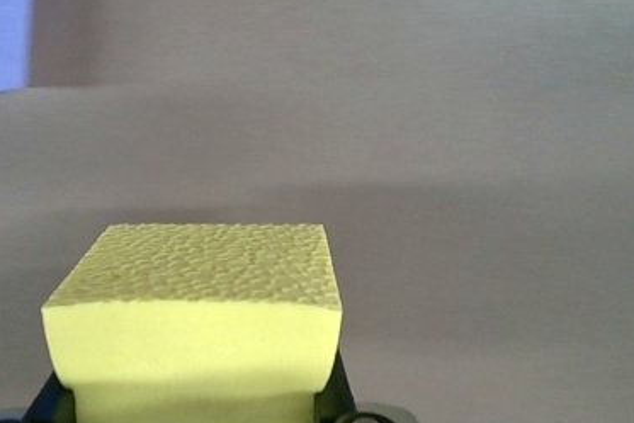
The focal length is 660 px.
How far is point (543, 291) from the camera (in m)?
0.249
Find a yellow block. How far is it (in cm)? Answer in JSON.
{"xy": [194, 332], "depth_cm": 12.6}
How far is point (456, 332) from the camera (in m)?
0.253
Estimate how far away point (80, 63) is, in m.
0.253
